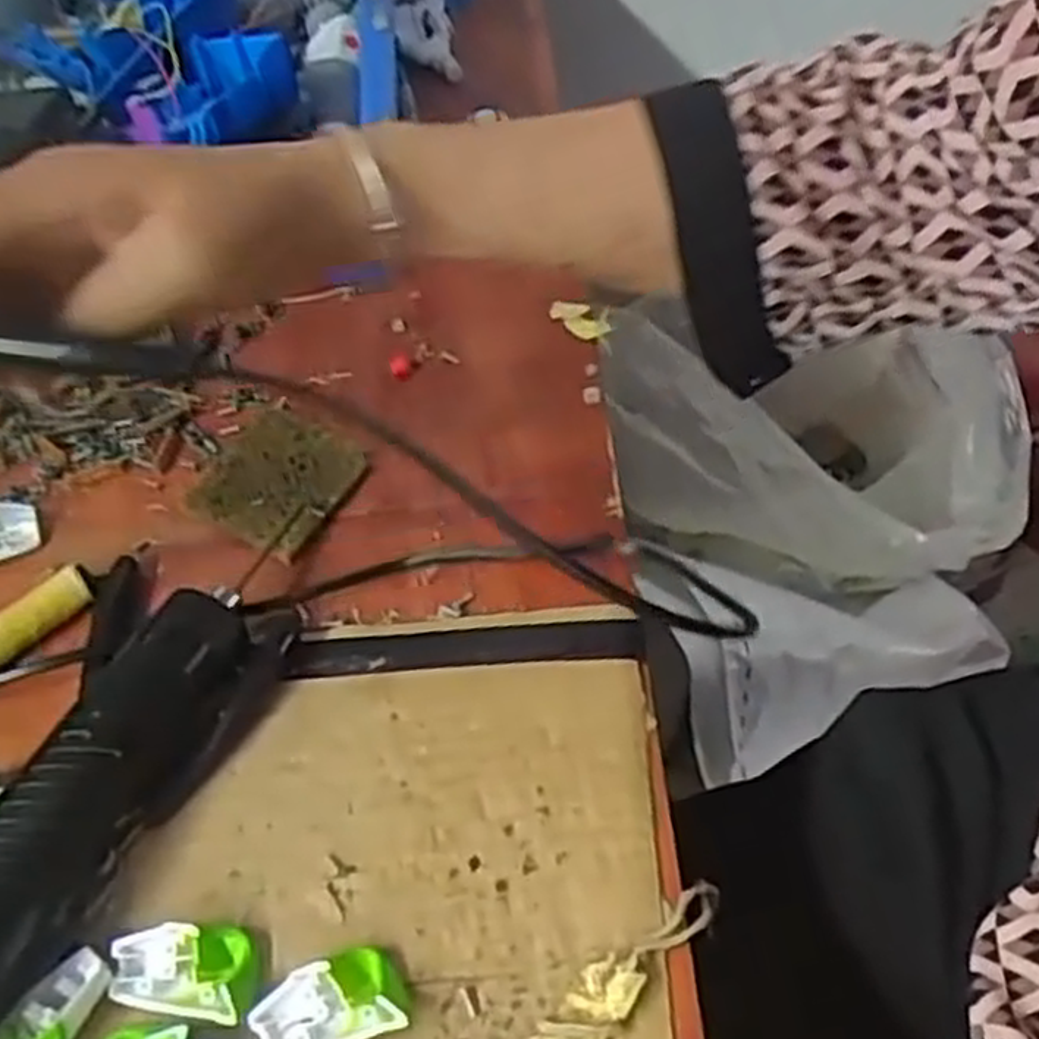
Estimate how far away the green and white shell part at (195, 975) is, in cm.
34.2
